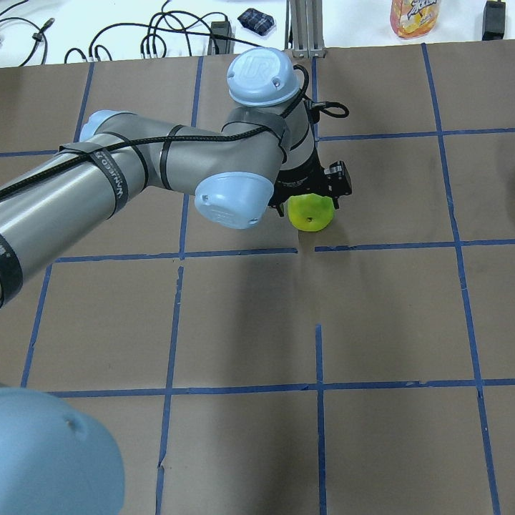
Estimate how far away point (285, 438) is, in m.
0.755
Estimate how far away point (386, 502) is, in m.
0.712
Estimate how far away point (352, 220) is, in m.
0.901
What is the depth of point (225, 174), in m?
0.513
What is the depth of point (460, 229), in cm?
88.3
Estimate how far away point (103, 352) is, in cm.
83.0
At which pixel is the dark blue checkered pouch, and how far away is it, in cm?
(257, 23), 120.6 cm
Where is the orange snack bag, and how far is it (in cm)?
(409, 18), 113.8 cm
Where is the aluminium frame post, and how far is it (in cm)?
(306, 16), 97.2 cm
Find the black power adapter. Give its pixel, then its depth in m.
(493, 11), 1.169 m
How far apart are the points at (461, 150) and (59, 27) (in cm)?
104.4
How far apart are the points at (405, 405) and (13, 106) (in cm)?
99.2
